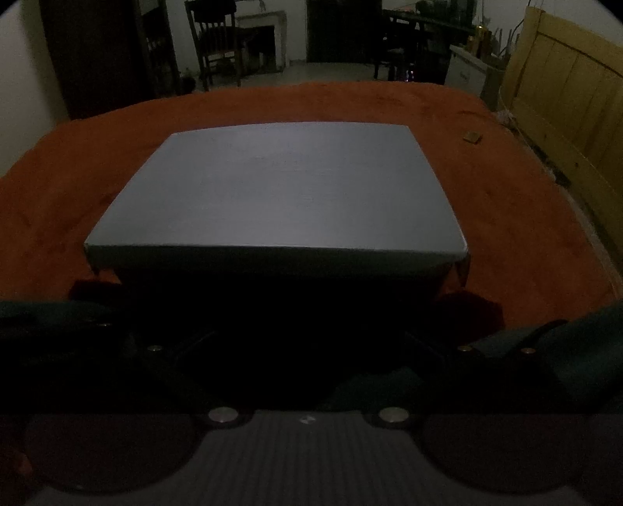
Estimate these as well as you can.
Does the spot at [556, 231] appear deeper in the image than the grey box at [280, 187]?
a: No
b: Yes
Answer: b
The spot at [247, 202] — depth?
a: 24.7 inches
b: 11.4 inches
c: 53.5 inches
d: 5.3 inches
Answer: b
Between the spot at [502, 239] and the spot at [361, 229], which is nearer the lens?
a: the spot at [502, 239]
b: the spot at [361, 229]
Answer: b
How far away does the spot at [311, 186] sit from the point where this was shot?
a: 12.0 inches
b: 7.4 inches
c: 4.5 inches
Answer: a
